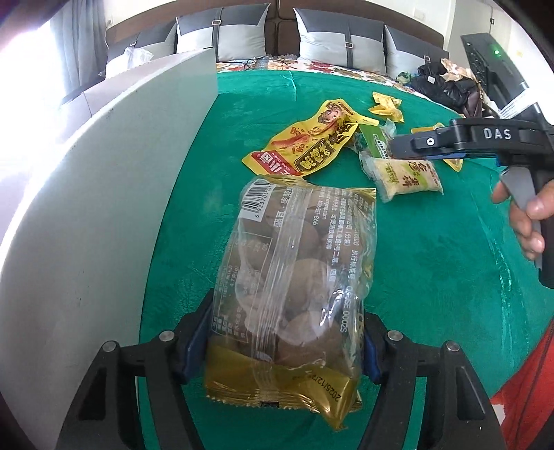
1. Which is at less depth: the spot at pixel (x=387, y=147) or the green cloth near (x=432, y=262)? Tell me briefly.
Closer: the green cloth near (x=432, y=262)
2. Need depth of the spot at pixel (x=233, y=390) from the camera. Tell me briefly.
Around 7.5cm.
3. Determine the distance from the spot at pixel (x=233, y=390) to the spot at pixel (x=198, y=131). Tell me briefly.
Around 27.1cm.
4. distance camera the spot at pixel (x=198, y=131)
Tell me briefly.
Approximately 23.5cm.
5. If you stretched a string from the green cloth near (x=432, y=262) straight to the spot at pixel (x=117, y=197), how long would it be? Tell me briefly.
I get 22.8cm.
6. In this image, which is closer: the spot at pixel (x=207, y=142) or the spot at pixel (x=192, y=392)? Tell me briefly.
Pretty sure it's the spot at pixel (x=192, y=392).
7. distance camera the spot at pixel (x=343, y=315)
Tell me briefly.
I'd say 8.4cm.
